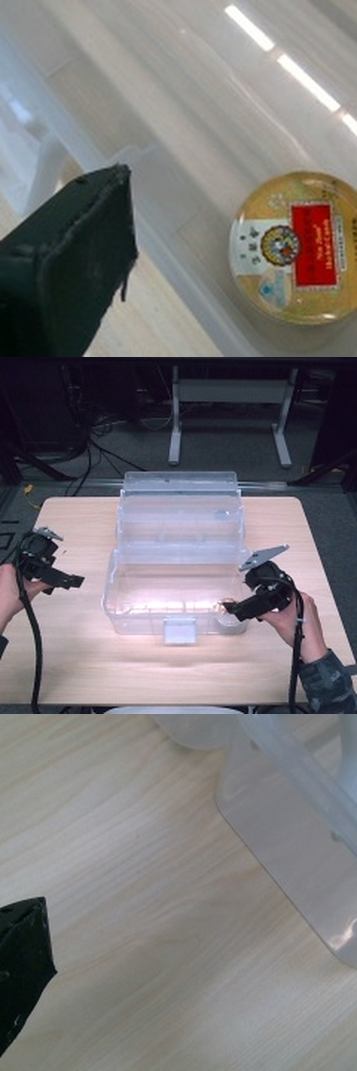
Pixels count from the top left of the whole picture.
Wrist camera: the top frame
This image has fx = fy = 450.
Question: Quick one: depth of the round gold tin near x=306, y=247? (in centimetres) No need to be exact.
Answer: ~19 cm.

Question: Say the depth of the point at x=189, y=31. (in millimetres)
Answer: ~270 mm.

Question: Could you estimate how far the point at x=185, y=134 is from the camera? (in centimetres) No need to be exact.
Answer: ~25 cm.

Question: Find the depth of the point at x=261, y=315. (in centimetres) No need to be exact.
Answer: ~21 cm.

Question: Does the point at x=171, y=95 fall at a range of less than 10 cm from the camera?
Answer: No.

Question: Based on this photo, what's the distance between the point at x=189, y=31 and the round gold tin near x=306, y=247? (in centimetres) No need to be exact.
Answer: ~15 cm.

